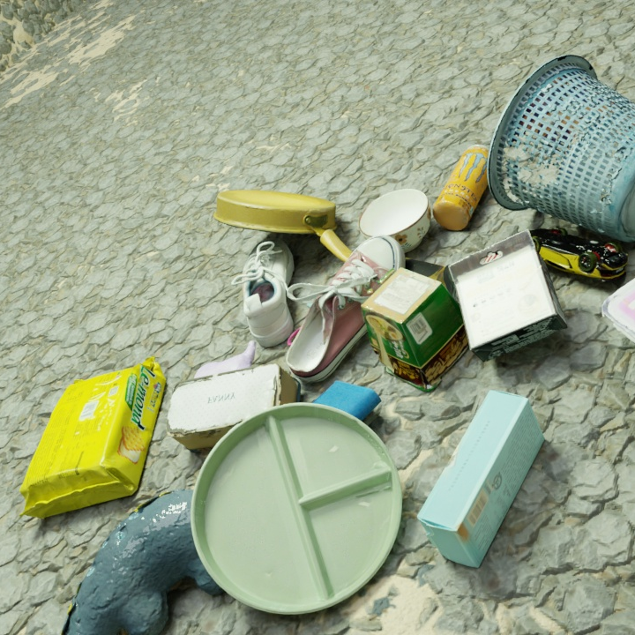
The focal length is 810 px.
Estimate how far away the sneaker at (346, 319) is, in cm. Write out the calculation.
Edge pixels: (394, 239), (288, 367)
Physical span parallel to the image plane ≈ 22.7 cm
Apparent span = √((394 - 288)² + (367 - 239)²) = 166 px
Depth = focal length · physical span / apparent span = 810 · 22.7 / 166 = 110.8 cm
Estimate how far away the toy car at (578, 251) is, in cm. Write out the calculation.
Edge pixels: (530, 234), (627, 260)
Physical span parallel to the image plane ≈ 13.2 cm
Apparent span = √((627 - 530)² + (260 - 234)²) = 100 px
Depth = focal length · physical span / apparent span = 810 · 13.2 / 100 = 106.9 cm
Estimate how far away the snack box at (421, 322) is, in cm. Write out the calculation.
Edge pixels: (372, 292), (456, 361)
Physical span parallel to the image plane ≈ 13.9 cm
Apparent span = √((456 - 372)² + (361 - 292)²) = 109 px
Depth = focal length · physical span / apparent span = 810 · 13.9 / 109 = 103.3 cm
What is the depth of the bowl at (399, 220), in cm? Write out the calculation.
Edge pixels: (359, 220), (430, 220)
Physical span parallel to the image plane ≈ 10.8 cm
Apparent span = 430 - 359 = 71 px
Depth = focal length · physical span / apparent span = 810 · 10.8 / 71 = 123.2 cm
